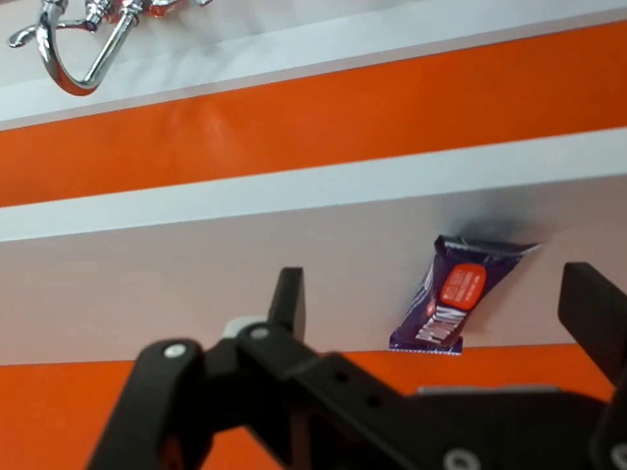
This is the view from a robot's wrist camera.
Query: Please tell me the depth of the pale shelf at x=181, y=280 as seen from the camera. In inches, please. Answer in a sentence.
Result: Along the camera's viewing axis, the pale shelf at x=181, y=280 is 12.0 inches out.
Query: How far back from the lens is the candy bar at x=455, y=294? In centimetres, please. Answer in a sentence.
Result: The candy bar at x=455, y=294 appears at a camera distance of 23.3 centimetres.
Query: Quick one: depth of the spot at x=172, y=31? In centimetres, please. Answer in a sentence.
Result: Along the camera's viewing axis, the spot at x=172, y=31 is 73.0 centimetres out.
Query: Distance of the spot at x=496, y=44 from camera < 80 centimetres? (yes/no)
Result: Yes
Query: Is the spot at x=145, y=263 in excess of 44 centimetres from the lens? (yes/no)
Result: No
